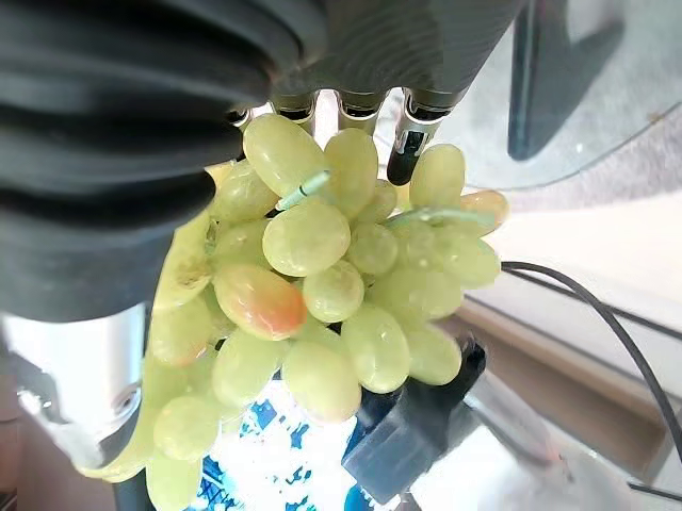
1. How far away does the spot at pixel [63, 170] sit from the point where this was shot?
4.6cm, roughly.
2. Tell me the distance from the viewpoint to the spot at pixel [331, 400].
That's 10.2cm.
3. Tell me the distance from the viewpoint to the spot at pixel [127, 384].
Its depth is about 7.7cm.
